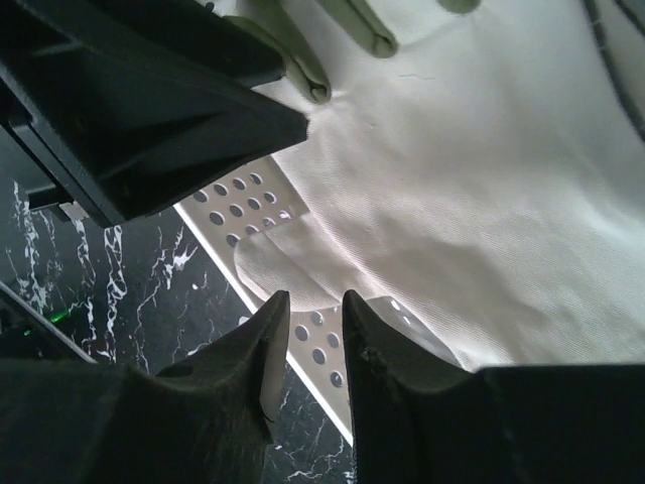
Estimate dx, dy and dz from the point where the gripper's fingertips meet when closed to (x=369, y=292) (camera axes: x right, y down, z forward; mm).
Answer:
(25, 3, 47)

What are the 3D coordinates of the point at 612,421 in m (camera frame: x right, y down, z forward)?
(0.023, 0.014, 0.030)

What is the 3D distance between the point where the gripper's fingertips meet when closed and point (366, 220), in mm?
54

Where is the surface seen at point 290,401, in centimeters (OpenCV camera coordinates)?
(-2.7, 13.0, 33.0)

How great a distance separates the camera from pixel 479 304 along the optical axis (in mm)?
173

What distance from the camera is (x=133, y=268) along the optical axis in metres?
0.374

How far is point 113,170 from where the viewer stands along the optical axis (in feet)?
0.425

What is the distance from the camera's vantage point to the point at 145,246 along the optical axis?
0.355m

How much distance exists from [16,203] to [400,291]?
1.516ft

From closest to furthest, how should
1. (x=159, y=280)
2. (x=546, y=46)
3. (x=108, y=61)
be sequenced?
(x=108, y=61) → (x=546, y=46) → (x=159, y=280)

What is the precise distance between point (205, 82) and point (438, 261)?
11.9 cm

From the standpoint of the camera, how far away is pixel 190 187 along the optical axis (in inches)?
5.95

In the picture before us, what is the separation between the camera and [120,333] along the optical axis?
0.422 metres

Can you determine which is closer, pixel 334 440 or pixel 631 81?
pixel 631 81

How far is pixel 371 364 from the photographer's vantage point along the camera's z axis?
0.261 ft

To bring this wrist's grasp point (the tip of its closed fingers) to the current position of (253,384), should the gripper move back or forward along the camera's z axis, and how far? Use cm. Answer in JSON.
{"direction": "back", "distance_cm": 7.4}

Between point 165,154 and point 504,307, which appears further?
point 504,307

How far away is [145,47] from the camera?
0.112m

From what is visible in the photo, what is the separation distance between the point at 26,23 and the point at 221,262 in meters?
0.119

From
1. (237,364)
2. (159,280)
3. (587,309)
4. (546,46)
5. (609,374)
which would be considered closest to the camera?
(609,374)

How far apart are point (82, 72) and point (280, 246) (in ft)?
0.401

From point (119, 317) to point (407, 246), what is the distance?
1.150ft

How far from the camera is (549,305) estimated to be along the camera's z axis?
16.7 centimetres

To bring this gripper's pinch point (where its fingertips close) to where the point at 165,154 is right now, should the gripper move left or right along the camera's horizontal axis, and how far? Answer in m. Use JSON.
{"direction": "left", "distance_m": 0.055}

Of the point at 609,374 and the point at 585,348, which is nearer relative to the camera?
the point at 609,374

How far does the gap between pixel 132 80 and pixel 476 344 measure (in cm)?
16.5

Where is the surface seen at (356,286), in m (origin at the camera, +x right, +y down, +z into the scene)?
(0.017, 0.020, 0.201)
